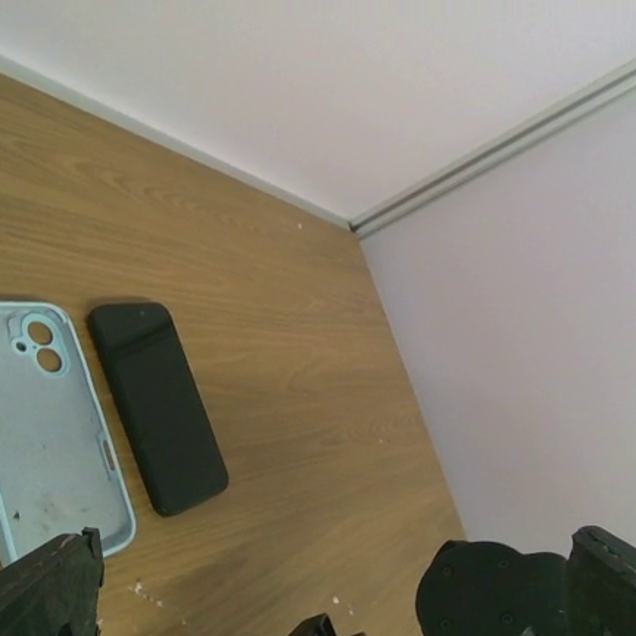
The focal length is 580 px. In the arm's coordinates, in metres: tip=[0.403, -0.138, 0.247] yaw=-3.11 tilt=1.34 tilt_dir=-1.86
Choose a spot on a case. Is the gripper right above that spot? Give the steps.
Case: at (49, 470)
Spot straight below the gripper: left of the picture
Error right in the picture ~ 0.053 m
Error up in the picture ~ 0.126 m
Picture right, in the arm's axes = (cos(yaw), sin(yaw)) = (cos(-3.11), sin(-3.11)) = (-1.000, -0.032)
Picture up, in the arm's axes = (-sin(yaw), cos(yaw)) = (0.032, -1.000)
Move = error right * picture right + error up * picture up = 0.053 * (-1.000, -0.032) + 0.126 * (0.032, -1.000) = (-0.049, -0.128) m
New position = tip + move = (0.403, -0.138) + (-0.049, -0.128) = (0.354, -0.266) m
Length of the move = sqrt((-0.049)**2 + (-0.128)**2) = 0.137 m
Lined up (within 0.02 m)? 0.137 >= 0.02, so no
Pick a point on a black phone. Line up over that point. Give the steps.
Black phone: at (140, 349)
Spot straight below the gripper: left of the picture
Error right in the picture ~ 0.082 m
Error up in the picture ~ 0.233 m
Picture right, in the arm's axes = (cos(yaw), sin(yaw)) = (cos(-3.11), sin(-3.11)) = (-1.000, -0.032)
Picture up, in the arm's axes = (-sin(yaw), cos(yaw)) = (0.032, -1.000)
Move = error right * picture right + error up * picture up = 0.082 * (-1.000, -0.032) + 0.233 * (0.032, -1.000) = (-0.075, -0.236) m
New position = tip + move = (0.403, -0.138) + (-0.075, -0.236) = (0.328, -0.374) m
Length of the move = sqrt((-0.075)**2 + (-0.236)**2) = 0.248 m
Lined up before moving (within 0.02 m)? 0.248 >= 0.02, so no
